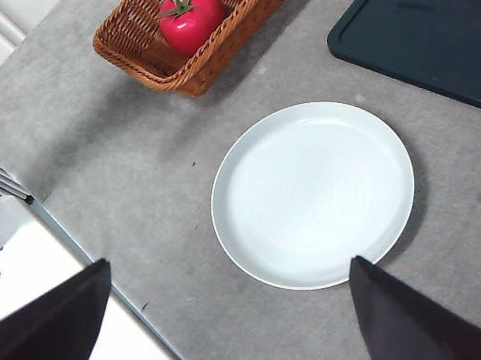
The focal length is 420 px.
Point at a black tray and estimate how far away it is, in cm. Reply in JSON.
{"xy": [434, 22], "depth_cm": 42.6}
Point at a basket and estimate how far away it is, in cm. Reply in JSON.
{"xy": [127, 38], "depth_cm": 58.5}
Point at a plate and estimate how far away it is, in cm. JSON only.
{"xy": [313, 189], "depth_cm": 39.9}
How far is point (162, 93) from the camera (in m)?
0.552
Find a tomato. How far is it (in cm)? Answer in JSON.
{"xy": [190, 11], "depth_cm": 48.5}
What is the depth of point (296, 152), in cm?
42.4
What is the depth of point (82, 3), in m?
0.747
